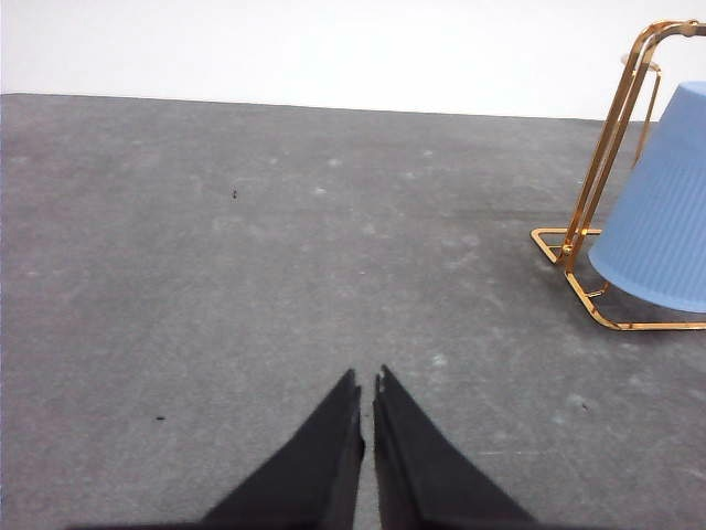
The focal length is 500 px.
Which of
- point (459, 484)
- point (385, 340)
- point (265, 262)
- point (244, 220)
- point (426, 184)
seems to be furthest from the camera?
point (426, 184)

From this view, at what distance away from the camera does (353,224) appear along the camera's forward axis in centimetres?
42.3

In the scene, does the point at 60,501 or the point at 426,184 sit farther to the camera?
the point at 426,184

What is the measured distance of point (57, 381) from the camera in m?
0.26

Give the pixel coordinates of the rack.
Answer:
[592,197]

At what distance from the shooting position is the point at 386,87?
68.3 centimetres

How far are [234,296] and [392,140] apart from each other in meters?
0.34

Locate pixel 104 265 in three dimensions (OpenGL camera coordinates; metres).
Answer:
(-0.181, -0.001, -0.347)

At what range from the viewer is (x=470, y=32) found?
654 mm

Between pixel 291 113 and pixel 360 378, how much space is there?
1.577 feet

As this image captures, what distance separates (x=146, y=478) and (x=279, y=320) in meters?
0.12

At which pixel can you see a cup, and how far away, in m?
(660,221), 0.273 m

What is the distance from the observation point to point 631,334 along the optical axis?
1.074ft

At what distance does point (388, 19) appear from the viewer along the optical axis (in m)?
0.64

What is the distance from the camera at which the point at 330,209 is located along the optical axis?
44.4 centimetres

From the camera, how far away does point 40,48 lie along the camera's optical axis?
0.62 m

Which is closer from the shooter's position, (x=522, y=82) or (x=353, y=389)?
(x=353, y=389)

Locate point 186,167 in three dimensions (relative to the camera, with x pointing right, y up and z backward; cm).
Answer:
(-17.7, 9.6, -49.5)

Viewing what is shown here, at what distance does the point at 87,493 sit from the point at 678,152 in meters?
0.32
